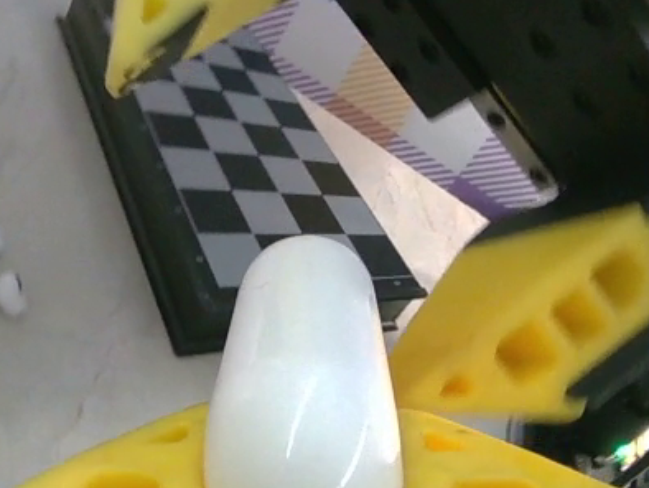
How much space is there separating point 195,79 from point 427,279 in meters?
0.253

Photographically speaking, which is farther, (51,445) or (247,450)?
(51,445)

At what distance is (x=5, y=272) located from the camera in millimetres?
350

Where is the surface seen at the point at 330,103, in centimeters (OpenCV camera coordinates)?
(0.7, -16.9, 76.7)

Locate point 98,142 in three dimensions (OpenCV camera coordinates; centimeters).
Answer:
(-16.6, -7.4, 46.4)

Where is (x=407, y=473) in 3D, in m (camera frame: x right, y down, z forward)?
(0.009, 0.024, 0.071)

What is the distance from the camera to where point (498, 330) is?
4.86 inches

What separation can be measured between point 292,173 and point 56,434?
25.1cm

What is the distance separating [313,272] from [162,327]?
1.005 feet

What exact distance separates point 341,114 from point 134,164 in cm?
39.4

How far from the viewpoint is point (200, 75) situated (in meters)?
0.522

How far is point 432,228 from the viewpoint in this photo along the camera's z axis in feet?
2.023

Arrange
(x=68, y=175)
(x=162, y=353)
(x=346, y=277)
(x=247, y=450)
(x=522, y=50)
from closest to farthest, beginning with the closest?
(x=247, y=450) → (x=346, y=277) → (x=522, y=50) → (x=162, y=353) → (x=68, y=175)

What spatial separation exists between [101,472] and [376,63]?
2.302ft

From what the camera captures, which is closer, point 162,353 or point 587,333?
point 587,333

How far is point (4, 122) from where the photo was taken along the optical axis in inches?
16.94

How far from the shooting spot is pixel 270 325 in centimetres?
7.9

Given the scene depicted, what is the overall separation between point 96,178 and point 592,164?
359 mm

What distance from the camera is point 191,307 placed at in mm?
361

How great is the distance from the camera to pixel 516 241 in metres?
0.153

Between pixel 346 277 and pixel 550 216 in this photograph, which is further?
pixel 550 216

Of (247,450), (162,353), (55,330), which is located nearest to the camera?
(247,450)

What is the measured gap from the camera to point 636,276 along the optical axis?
0.127m
